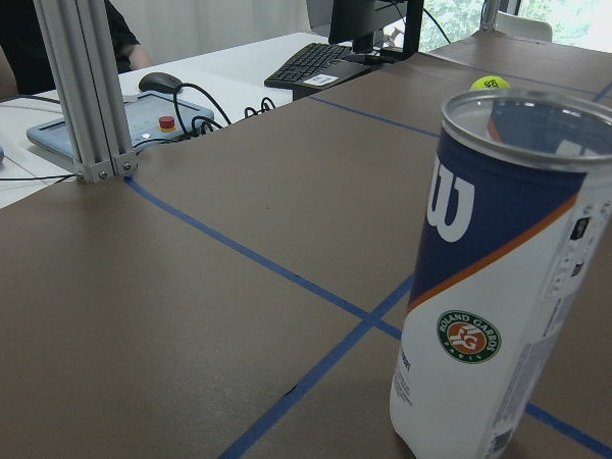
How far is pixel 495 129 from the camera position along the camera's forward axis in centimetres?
21.7

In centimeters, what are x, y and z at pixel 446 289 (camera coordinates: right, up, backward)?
(6.3, -2.7, -21.4)

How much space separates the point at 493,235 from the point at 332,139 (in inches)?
20.85

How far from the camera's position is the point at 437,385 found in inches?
9.56

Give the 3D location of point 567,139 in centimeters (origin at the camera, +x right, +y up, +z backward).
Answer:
(11.4, 3.9, -20.6)

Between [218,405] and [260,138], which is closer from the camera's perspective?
[218,405]

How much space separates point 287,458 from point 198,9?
8.435 ft

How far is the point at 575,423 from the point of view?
0.314m

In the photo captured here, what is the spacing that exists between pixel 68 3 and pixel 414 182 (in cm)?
42.7

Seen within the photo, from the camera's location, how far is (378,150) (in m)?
0.671

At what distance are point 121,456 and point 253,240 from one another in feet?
0.788

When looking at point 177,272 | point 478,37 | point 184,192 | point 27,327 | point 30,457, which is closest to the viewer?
point 30,457

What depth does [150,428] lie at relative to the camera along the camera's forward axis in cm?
30.5

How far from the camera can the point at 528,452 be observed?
11.69 inches

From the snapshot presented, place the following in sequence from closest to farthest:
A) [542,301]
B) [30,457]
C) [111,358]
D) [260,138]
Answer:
1. [542,301]
2. [30,457]
3. [111,358]
4. [260,138]

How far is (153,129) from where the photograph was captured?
90.0 centimetres

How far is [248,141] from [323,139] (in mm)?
110

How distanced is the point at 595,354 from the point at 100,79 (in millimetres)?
547

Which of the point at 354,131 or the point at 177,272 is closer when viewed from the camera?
the point at 177,272

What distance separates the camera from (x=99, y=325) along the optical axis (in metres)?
0.378

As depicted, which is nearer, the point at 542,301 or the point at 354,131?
the point at 542,301

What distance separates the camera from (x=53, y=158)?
33.64 inches

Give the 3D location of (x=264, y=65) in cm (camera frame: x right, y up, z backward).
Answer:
(-12.1, 48.0, -139.2)
